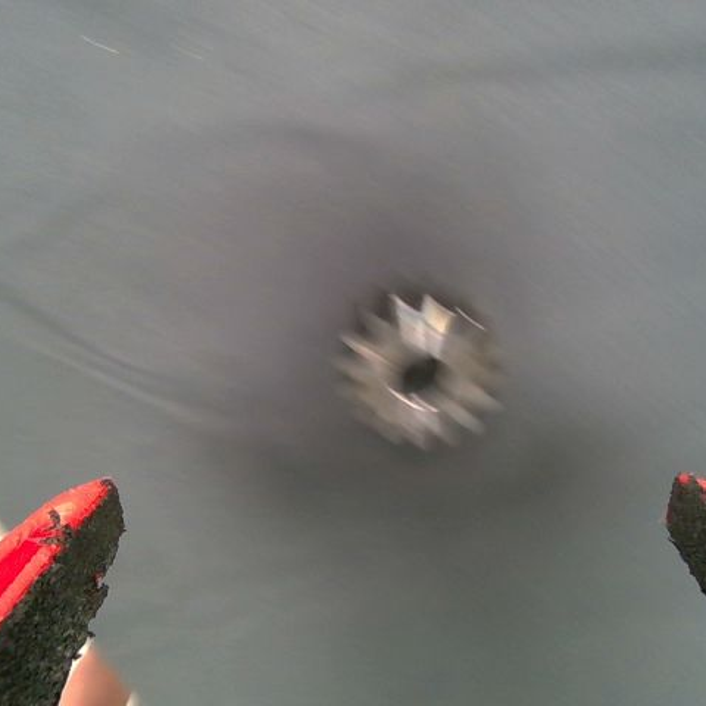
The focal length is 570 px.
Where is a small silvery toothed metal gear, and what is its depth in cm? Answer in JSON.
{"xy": [419, 366], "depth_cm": 17.2}
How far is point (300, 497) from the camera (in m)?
0.197
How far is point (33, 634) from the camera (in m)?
0.070
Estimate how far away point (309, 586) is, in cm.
21.5
